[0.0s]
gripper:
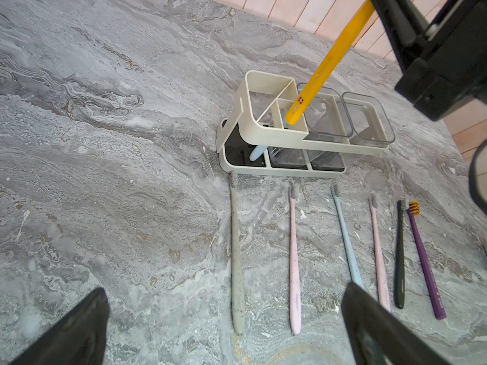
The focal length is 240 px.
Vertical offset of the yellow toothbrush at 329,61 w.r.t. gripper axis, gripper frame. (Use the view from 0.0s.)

Up: 0.068 metres

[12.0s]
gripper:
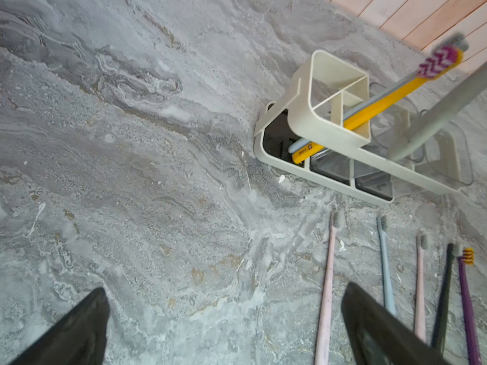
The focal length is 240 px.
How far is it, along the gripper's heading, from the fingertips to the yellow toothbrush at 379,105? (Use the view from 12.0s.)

0.155 metres

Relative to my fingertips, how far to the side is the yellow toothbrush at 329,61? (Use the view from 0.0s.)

Right: 0.088 metres

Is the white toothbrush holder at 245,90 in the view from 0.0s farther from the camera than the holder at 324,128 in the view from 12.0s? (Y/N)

Y

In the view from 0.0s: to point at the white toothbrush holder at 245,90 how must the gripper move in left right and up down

Right: 0.024 metres, up: 0.032 metres

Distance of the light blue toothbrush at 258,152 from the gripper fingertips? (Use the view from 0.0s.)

0.262 metres

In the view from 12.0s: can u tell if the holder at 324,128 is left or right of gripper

Right

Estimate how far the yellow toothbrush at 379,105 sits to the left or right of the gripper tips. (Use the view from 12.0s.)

Right: 0.144 metres

